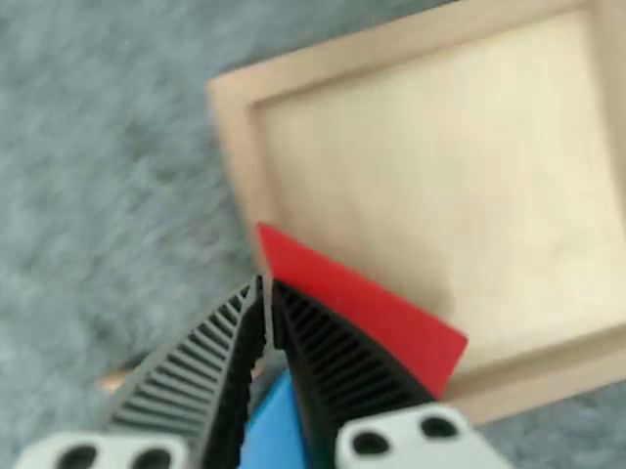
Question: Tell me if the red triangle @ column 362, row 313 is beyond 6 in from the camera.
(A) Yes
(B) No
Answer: B

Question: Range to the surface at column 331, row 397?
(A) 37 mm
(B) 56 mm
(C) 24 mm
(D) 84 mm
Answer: D

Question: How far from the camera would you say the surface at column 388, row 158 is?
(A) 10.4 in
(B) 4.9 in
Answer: B

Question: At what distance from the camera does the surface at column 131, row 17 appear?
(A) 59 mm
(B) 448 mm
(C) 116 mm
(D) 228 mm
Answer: C

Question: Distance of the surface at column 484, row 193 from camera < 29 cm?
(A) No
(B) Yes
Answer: B

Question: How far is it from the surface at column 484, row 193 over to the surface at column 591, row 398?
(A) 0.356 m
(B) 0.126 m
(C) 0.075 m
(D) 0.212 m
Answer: C

